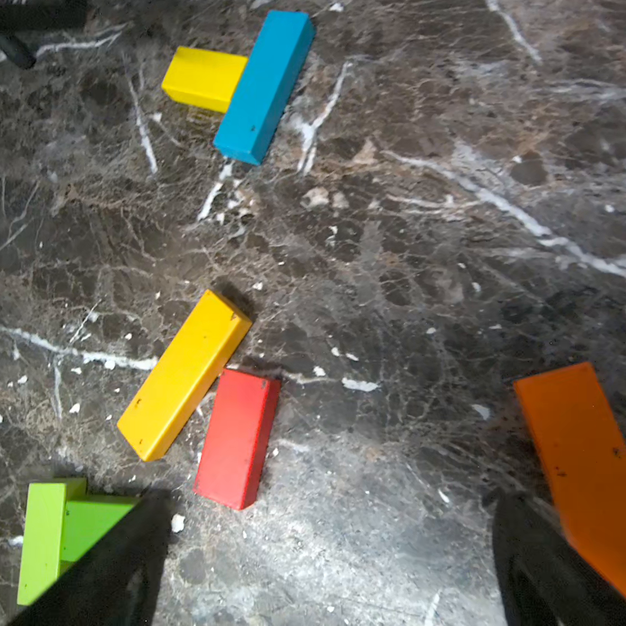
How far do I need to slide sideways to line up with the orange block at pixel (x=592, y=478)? Right 0.103 metres
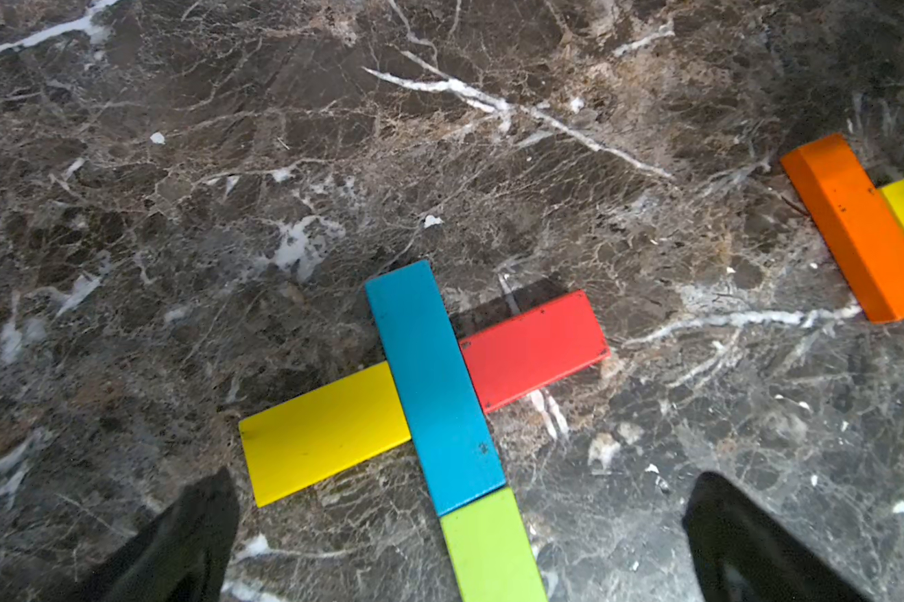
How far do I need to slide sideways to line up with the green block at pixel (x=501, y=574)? Right 0.018 metres
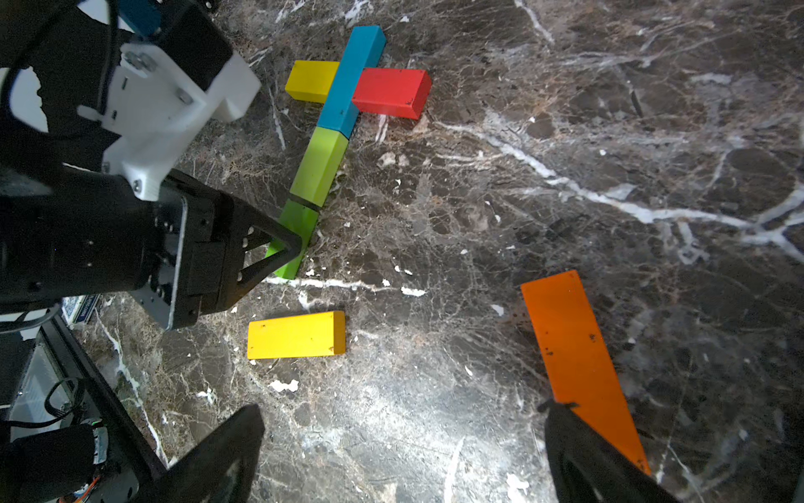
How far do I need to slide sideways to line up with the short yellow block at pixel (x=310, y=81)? Left 0.084 metres
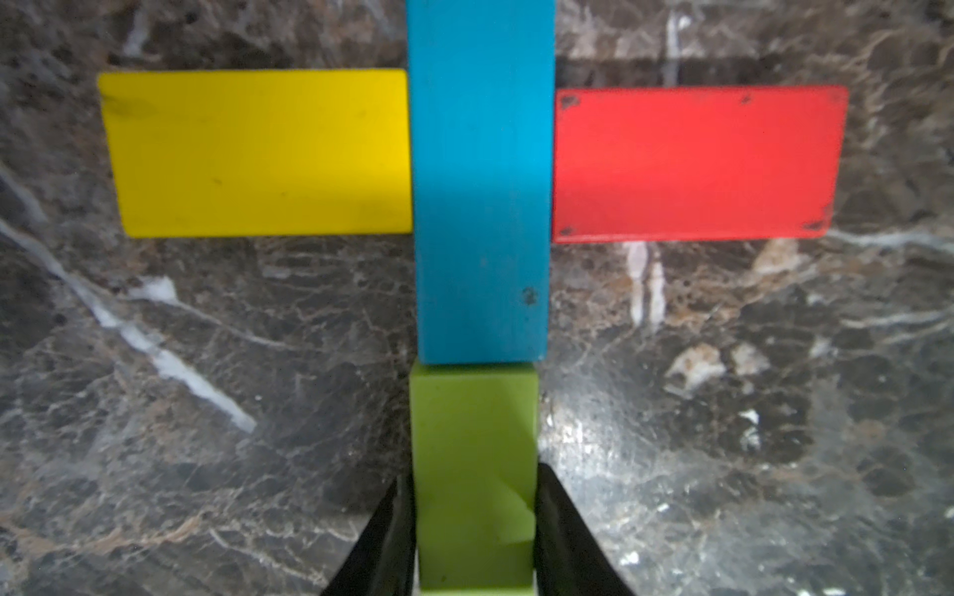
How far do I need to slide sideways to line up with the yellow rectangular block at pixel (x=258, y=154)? Left 0.042 metres
